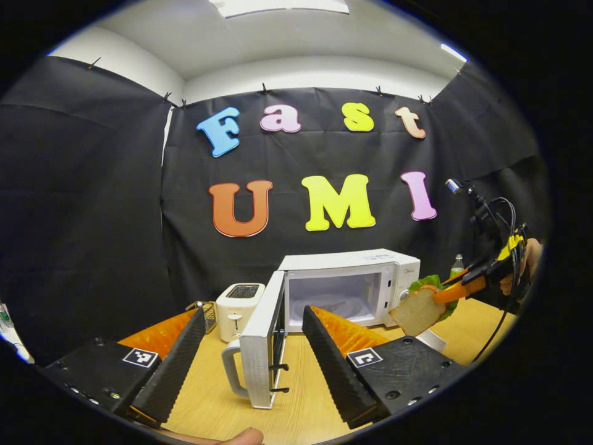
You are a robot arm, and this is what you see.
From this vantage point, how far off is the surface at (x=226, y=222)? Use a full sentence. As far as I can tell, the surface at (x=226, y=222) is 34.5 inches from the camera.
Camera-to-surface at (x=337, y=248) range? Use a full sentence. The distance from the camera to the surface at (x=337, y=248) is 35.4 inches.
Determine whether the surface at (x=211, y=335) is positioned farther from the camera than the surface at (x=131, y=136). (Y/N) N
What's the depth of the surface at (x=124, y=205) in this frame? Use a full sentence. The camera is separated from the surface at (x=124, y=205) by 23.5 inches.
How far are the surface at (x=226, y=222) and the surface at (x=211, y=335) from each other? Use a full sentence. The distance separating the surface at (x=226, y=222) and the surface at (x=211, y=335) is roughly 22.7 inches.
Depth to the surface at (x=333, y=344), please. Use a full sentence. In camera coordinates, the surface at (x=333, y=344) has a depth of 3.4 inches.
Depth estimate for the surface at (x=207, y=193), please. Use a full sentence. The depth of the surface at (x=207, y=193) is 34.8 inches.
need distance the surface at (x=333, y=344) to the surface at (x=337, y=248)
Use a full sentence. Measured point to point, the surface at (x=333, y=344) and the surface at (x=337, y=248) are 32.7 inches apart.
